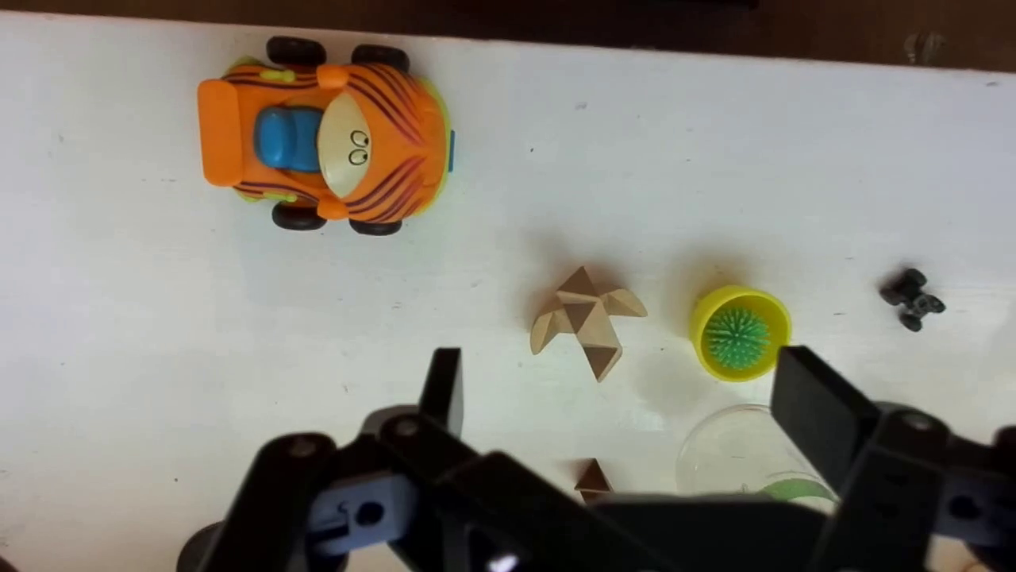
- depth check: the orange toy car @ (389, 136) vs the yellow cup @ (703, 333), which is farther
Tell me briefly.
- the yellow cup
- Verify: width of the yellow cup @ (703, 333) > 3 cm?
- yes
